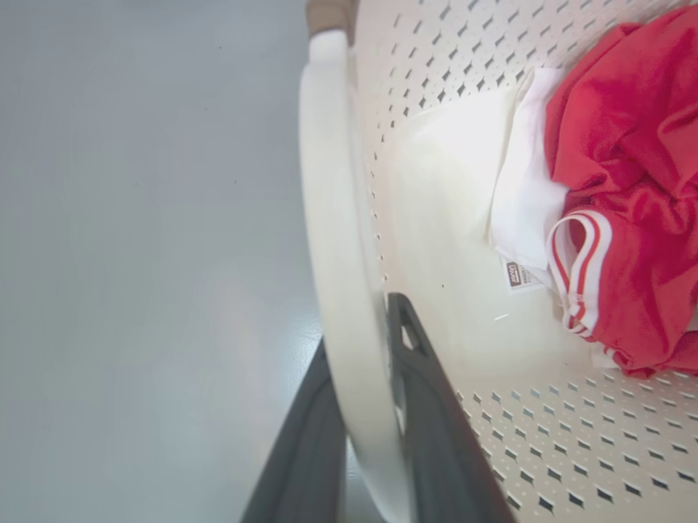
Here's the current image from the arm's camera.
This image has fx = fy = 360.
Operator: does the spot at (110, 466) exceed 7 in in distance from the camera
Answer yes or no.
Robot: yes
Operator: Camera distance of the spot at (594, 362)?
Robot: 18.6 cm
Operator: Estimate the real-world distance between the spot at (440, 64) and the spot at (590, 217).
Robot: 10.7 cm
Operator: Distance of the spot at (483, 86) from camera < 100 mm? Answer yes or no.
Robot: no
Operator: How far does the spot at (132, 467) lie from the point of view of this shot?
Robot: 40.6 cm
